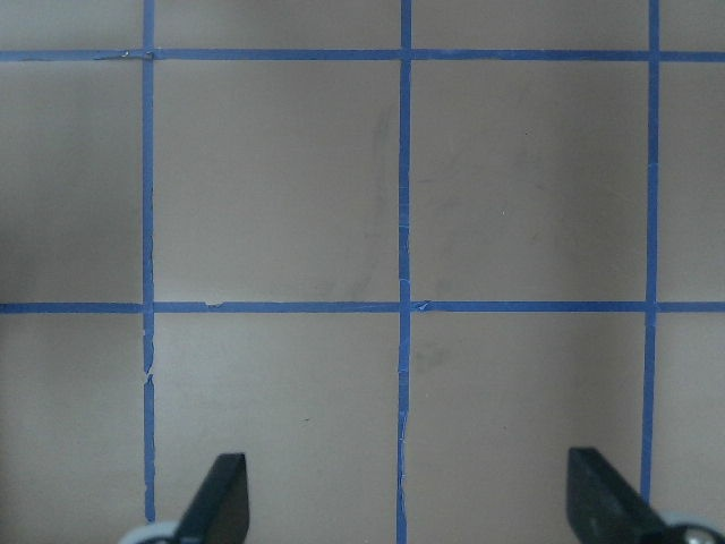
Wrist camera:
The range from the camera to the surface at (185,433) is 50.4 centimetres.
The camera is separated from the surface at (561,410) by 50.6 centimetres.
The range from the camera to the surface at (6,163) is 49.1 centimetres.
The real-world distance between the surface at (35,367) and the surface at (509,520) is approximately 47.8 centimetres.
